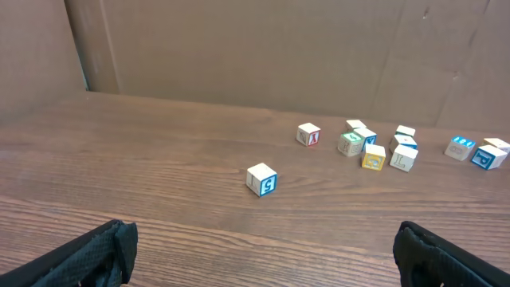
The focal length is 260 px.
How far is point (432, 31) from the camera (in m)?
0.49
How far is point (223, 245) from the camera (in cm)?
28.6
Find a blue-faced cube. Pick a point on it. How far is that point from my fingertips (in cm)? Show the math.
Where the fingertips would meet: at (253, 235), depth ≈ 9.5 cm
Blue-faced cube: at (262, 178), depth ≈ 34.3 cm
Ahead = object depth - fingertip depth = 34.3 - 9.5 = 24.8 cm
Right of the fingertips ≈ 1.0 cm
Down from the fingertips ≈ 1.2 cm
Straight-line distance = √(ahead² + right² + down²) = √(24.8² + 1.0² + 1.2²) = 24.8 cm
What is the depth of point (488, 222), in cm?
33.4
